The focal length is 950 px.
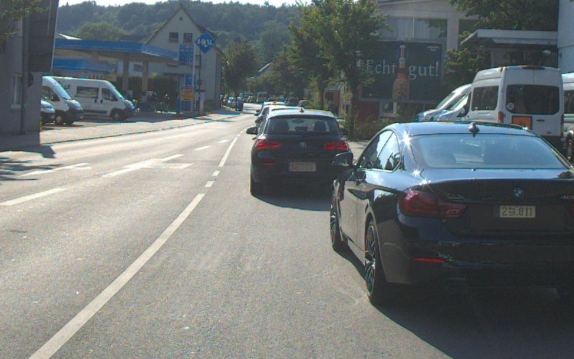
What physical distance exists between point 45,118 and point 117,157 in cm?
1966

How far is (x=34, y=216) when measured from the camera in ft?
41.8

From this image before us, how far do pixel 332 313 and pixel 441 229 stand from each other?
47.6 inches

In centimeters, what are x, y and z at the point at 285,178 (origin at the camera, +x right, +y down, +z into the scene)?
(-2, -2, 1563)

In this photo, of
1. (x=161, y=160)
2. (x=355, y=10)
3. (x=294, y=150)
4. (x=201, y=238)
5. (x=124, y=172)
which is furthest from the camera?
(x=355, y=10)

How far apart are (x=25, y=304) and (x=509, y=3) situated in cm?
3785

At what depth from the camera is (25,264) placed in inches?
358

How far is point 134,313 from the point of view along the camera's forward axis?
706 cm

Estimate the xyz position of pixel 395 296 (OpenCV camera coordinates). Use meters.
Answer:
(0.79, 0.81, 6.98)

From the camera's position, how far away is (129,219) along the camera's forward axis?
1254cm

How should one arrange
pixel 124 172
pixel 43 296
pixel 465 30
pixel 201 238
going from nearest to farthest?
pixel 43 296, pixel 201 238, pixel 124 172, pixel 465 30

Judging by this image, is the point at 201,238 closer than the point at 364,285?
No

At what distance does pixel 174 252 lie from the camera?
10037mm

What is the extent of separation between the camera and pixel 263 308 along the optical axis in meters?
7.35

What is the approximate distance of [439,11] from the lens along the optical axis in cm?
4897

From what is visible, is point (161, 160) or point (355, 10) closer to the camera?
point (161, 160)

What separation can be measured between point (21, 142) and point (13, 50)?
22.5ft

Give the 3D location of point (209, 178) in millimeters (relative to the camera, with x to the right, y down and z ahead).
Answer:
(-1626, -29, 20001)

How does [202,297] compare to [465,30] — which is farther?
[465,30]

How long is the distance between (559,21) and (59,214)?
30.9 meters

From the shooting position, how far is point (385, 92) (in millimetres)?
43427

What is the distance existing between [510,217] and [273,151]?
30.4 ft

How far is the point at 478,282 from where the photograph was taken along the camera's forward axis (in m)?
6.37
